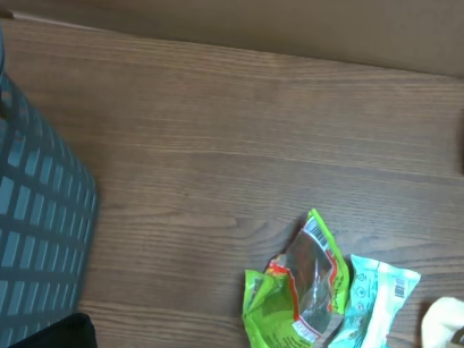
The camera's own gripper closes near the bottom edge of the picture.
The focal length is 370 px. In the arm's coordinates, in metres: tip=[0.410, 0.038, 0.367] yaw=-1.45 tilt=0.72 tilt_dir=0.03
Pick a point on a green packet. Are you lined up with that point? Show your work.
Green packet: at (296, 294)
Going straight down, the gripper lands at: (259, 311)
Error right in the picture ≈ 0.040 m
Error up in the picture ≈ 0.020 m
Picture right, in the arm's axes = (cos(yaw), sin(yaw)) = (cos(-1.45), sin(-1.45)) = (0.121, -0.993)
Picture up, in the arm's axes = (-sin(yaw), cos(yaw)) = (0.993, 0.121)
Move = error right × picture right + error up × picture up = 0.040 × (0.121, -0.993) + 0.020 × (0.993, 0.121) = (0.025, -0.037) m
Target = tip + move = (0.410, 0.038) + (0.025, -0.037) = (0.435, 0.001) m
Distance to move = √(0.025² + (-0.037)²) = 0.045 m
Lined up (within 0.02 m)? 0.045 ≥ 0.02, so no
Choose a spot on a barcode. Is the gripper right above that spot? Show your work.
Barcode: at (311, 228)
Going straight down, the gripper lands at: (259, 311)
Error right in the picture ≈ 0.058 m
Error up in the picture ≈ 0.096 m
Picture right, in the arm's axes = (cos(yaw), sin(yaw)) = (cos(-1.45), sin(-1.45)) = (0.121, -0.993)
Picture up, in the arm's axes = (-sin(yaw), cos(yaw)) = (0.993, 0.121)
Move = error right × picture right + error up × picture up = 0.058 × (0.121, -0.993) + 0.096 × (0.993, 0.121) = (0.102, -0.046) m
Target = tip + move = (0.410, 0.038) + (0.102, -0.046) = (0.512, -0.008) m
Distance to move = √(0.102² + (-0.046)²) = 0.112 m
Lined up (within 0.02 m)? 0.112 ≥ 0.02, so no
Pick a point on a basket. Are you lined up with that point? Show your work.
Basket: at (8, 204)
Going straight down, the gripper lands at: (259, 311)
Error right in the picture ≈ -0.192 m
Error up in the picture ≈ 0.078 m
Picture right, in the arm's axes = (cos(yaw), sin(yaw)) = (cos(-1.45), sin(-1.45)) = (0.121, -0.993)
Picture up, in the arm's axes = (-sin(yaw), cos(yaw)) = (0.993, 0.121)
Move = error right × picture right + error up × picture up = -0.192 × (0.121, -0.993) + 0.078 × (0.993, 0.121) = (0.054, 0.200) m
Target = tip + move = (0.410, 0.038) + (0.054, 0.200) = (0.464, 0.238) m
Distance to move = √(0.054² + 0.200²) = 0.207 m
Lined up (within 0.02 m)? 0.207 ≥ 0.02, so no
